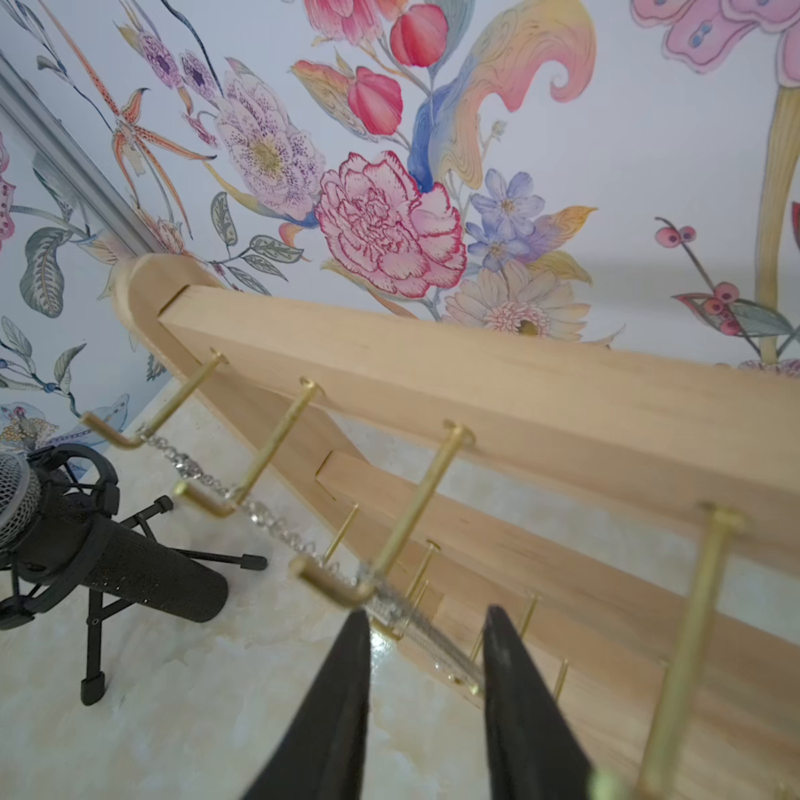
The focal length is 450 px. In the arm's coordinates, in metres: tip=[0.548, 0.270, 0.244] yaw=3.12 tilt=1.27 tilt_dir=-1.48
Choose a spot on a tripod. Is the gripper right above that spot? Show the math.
Tripod: at (250, 562)
Where the gripper would land: (427, 639)
Error right in the picture ≈ -0.236 m
Error up in the picture ≈ 0.142 m
Picture right, in the arm's axes = (cos(yaw), sin(yaw)) = (cos(3.12), sin(3.12)) = (-1.000, 0.022)
Picture up, in the arm's axes = (-sin(yaw), cos(yaw)) = (-0.022, -1.000)
Move = error right · picture right + error up · picture up = -0.236 · (-1.000, 0.022) + 0.142 · (-0.022, -1.000) = (0.233, -0.147) m
Target = tip + move = (0.548, 0.270) + (0.233, -0.147) = (0.781, 0.123) m
Length of the move = √(0.233² + (-0.147)²) = 0.275 m
Lined up (within 0.02 m)? 0.275 ≥ 0.02, so no
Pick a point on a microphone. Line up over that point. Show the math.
Microphone: at (23, 521)
Where the gripper would land: (427, 639)
Error right in the picture ≈ -0.235 m
Error up in the picture ≈ 0.086 m
Picture right, in the arm's axes = (cos(yaw), sin(yaw)) = (cos(3.12), sin(3.12)) = (-1.000, 0.022)
Picture up, in the arm's axes = (-sin(yaw), cos(yaw)) = (-0.022, -1.000)
Move = error right · picture right + error up · picture up = -0.235 · (-1.000, 0.022) + 0.086 · (-0.022, -1.000) = (0.233, -0.091) m
Target = tip + move = (0.548, 0.270) + (0.233, -0.091) = (0.781, 0.179) m
Length of the move = √(0.233² + (-0.091)²) = 0.250 m
Lined up before moving (within 0.02 m)? 0.250 ≥ 0.02, so no
